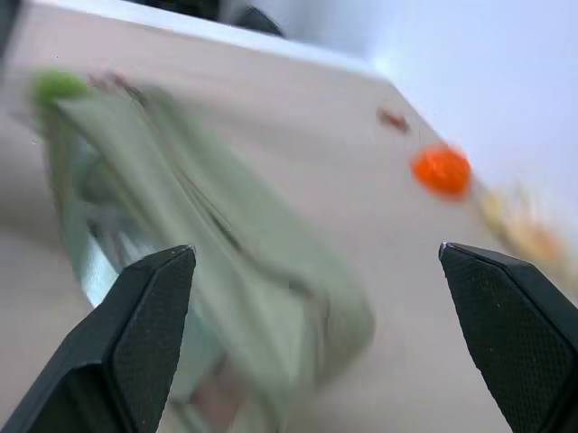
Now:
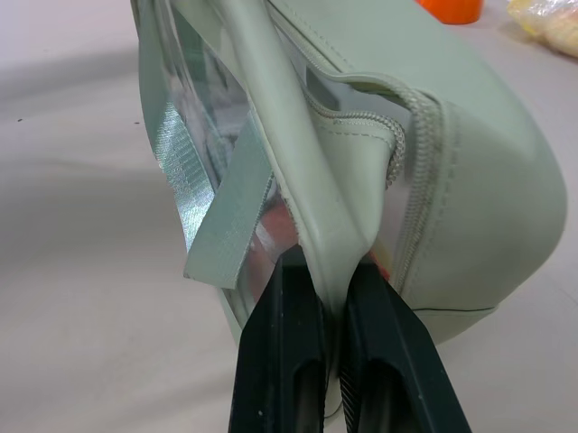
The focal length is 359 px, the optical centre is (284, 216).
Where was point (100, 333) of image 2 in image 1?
hidden
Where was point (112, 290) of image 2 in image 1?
hidden
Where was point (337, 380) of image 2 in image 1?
on the gripper
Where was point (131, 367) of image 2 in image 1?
hidden
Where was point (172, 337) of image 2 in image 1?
hidden
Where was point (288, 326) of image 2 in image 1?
on the gripper
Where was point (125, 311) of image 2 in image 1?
hidden
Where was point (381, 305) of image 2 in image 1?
on the gripper
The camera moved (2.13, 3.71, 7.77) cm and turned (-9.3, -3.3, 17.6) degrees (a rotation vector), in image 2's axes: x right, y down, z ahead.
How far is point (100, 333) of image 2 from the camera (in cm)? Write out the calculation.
Same point in image 1: hidden, so can't triangulate
Estimated depth: about 18.9 cm
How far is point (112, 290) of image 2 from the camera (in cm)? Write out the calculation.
Same point in image 1: hidden, so can't triangulate
Estimated depth: about 20.4 cm
